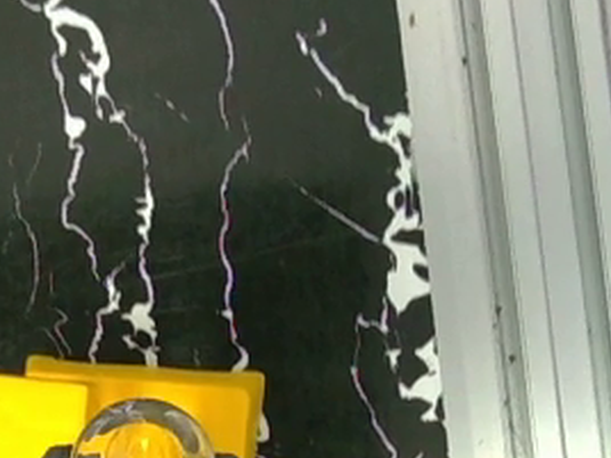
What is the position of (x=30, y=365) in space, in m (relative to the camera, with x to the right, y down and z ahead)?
(-0.091, 0.045, 0.284)

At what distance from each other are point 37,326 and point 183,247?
0.056m

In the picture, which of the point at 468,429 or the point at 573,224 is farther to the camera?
the point at 573,224

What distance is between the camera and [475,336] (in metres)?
0.310

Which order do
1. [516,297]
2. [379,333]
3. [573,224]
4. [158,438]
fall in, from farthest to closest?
[573,224] > [516,297] > [379,333] > [158,438]

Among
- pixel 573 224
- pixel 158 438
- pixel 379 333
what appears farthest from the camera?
pixel 573 224

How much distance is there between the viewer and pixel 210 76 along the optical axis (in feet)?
1.004

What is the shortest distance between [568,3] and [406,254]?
0.422 ft

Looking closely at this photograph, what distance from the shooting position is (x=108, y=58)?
30.6 centimetres

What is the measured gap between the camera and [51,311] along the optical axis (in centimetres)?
29.3

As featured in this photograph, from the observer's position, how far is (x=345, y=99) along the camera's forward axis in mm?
306

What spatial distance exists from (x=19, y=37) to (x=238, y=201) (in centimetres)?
9.5

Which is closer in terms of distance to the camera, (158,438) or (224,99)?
(158,438)

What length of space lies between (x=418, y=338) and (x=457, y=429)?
3.4cm

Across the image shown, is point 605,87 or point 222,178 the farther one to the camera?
point 605,87

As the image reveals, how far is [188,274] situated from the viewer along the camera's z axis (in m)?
0.296

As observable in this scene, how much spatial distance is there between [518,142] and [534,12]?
54 millimetres

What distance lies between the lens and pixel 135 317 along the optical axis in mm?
293

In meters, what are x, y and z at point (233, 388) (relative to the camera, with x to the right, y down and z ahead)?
(-0.022, 0.048, 0.267)

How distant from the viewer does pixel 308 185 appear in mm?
301

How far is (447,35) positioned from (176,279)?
125mm

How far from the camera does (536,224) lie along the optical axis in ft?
1.068

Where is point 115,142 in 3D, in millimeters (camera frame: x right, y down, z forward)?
(-64, -29, 302)
